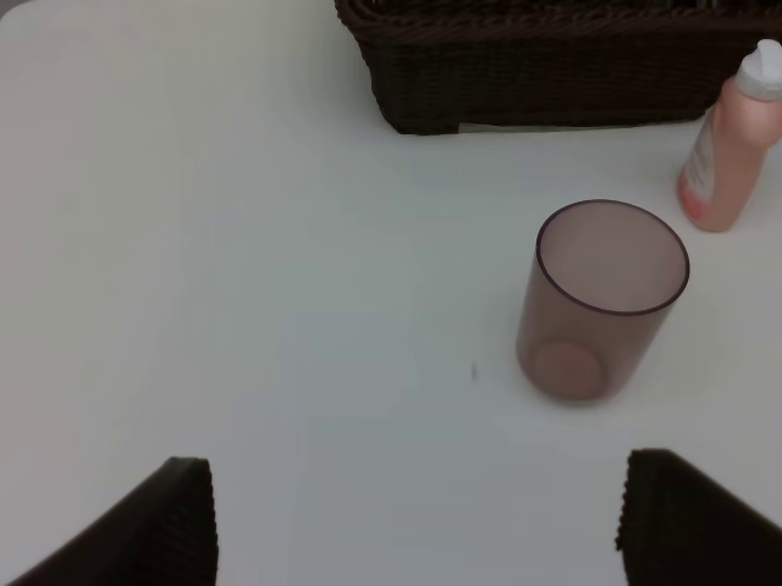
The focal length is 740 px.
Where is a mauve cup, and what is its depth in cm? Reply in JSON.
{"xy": [609, 275], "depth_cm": 37.7}
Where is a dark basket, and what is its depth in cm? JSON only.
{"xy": [452, 64], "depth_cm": 46.9}
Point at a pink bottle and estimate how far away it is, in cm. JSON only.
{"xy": [742, 127], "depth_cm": 42.0}
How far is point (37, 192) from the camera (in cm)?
49.2
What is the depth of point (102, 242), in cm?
46.7
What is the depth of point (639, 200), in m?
0.49
